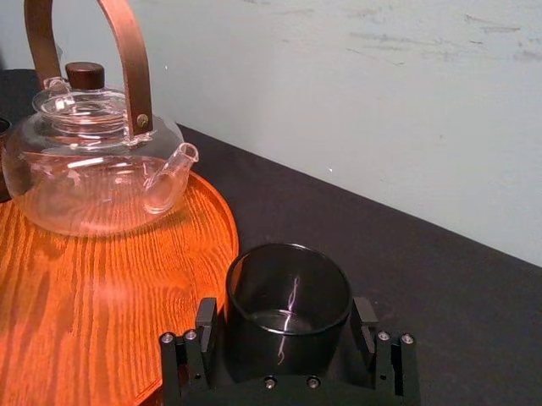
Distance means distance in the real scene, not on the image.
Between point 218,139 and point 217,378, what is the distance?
1.230ft

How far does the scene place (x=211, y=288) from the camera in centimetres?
24.5

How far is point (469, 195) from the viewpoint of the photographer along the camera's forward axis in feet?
1.091

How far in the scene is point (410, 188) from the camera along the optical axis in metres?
0.363

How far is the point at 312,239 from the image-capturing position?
0.312 meters

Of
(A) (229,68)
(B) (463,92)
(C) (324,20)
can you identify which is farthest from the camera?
(A) (229,68)

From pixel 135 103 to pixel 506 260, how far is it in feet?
1.158

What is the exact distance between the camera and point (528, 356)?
0.227m

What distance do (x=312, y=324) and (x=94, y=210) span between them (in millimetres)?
183

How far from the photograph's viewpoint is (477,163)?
318 millimetres

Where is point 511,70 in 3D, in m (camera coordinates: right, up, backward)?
(0.200, 0.115, -0.277)

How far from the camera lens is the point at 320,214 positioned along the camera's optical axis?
351 mm

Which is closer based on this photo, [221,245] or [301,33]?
[221,245]

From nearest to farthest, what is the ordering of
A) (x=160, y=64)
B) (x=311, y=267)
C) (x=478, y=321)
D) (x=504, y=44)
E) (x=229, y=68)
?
(x=311, y=267) < (x=478, y=321) < (x=504, y=44) < (x=229, y=68) < (x=160, y=64)

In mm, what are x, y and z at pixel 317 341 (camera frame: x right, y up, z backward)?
(23, -68, -170)

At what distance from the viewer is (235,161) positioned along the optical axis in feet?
1.440

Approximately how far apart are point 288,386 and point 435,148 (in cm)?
29.2

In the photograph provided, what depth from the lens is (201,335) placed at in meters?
0.155

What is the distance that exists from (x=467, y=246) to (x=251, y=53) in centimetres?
32.8

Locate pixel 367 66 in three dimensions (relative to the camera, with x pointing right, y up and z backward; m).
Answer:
(0.096, 0.145, -0.339)

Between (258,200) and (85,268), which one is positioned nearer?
(85,268)

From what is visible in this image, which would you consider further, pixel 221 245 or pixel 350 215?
pixel 350 215

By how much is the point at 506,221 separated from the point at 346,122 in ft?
0.619
